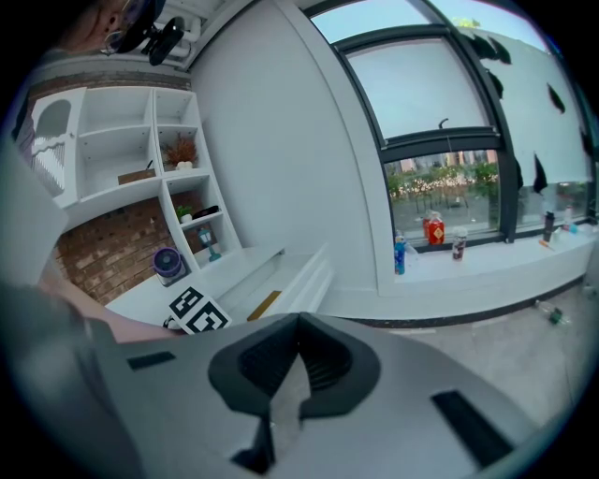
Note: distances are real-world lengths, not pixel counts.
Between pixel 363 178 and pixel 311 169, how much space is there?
9.63 inches

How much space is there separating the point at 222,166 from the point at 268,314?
0.963 m

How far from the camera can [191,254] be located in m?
0.590

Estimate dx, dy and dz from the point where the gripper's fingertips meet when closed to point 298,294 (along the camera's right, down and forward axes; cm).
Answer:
(0.1, 8.3, 24.3)

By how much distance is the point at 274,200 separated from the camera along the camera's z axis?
0.758 meters

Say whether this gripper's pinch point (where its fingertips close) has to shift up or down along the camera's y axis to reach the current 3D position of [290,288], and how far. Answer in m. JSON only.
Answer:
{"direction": "down", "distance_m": 0.059}

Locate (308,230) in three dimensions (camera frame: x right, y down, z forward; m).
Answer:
(0.043, -0.058, 0.750)

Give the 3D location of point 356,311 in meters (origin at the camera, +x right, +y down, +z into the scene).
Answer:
(0.359, 0.449, 0.821)

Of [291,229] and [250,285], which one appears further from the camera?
[291,229]

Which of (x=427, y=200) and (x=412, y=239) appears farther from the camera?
(x=412, y=239)

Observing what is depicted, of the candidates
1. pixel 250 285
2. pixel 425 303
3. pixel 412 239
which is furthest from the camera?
pixel 412 239

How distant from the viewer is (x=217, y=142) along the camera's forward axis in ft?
2.466

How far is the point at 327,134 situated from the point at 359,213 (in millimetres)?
396

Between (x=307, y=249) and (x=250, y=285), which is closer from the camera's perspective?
(x=250, y=285)

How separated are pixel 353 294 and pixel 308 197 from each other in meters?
0.606

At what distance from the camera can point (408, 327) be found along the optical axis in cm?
69.7

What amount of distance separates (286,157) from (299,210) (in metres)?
0.276

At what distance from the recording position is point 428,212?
0.737 meters

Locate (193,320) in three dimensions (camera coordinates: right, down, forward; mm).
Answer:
(-166, 122, 171)

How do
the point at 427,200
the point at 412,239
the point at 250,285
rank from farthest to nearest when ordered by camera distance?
1. the point at 412,239
2. the point at 427,200
3. the point at 250,285

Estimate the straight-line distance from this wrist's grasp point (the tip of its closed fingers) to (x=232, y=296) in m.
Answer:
0.440

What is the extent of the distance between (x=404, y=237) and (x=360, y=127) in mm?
779

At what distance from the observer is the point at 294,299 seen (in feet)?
1.089

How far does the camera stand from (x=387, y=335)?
0.200ft

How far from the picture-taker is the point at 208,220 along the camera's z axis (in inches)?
30.18

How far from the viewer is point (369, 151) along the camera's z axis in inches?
19.41

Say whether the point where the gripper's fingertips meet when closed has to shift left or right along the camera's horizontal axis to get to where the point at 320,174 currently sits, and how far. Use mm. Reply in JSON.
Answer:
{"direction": "right", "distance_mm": 102}
